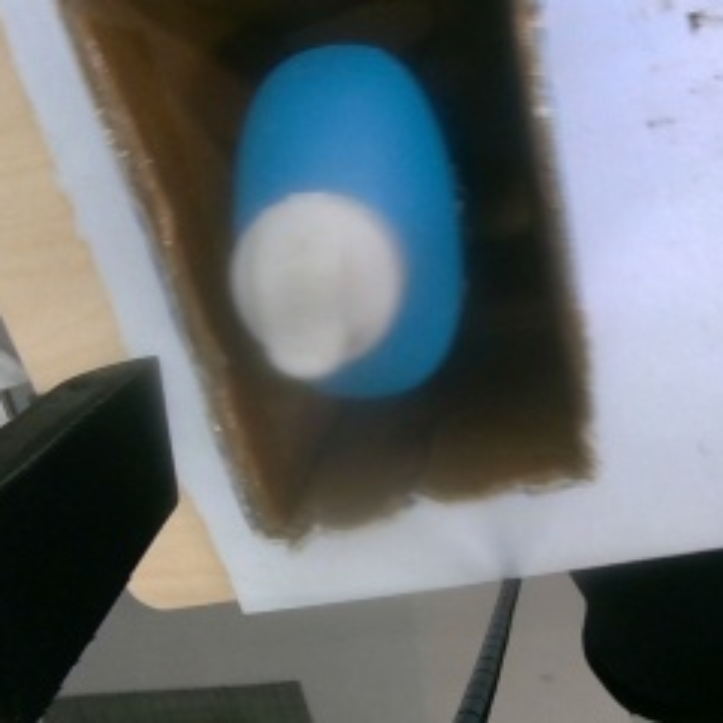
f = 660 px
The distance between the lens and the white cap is 12.0 centimeters.
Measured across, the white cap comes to 3.3 centimeters.
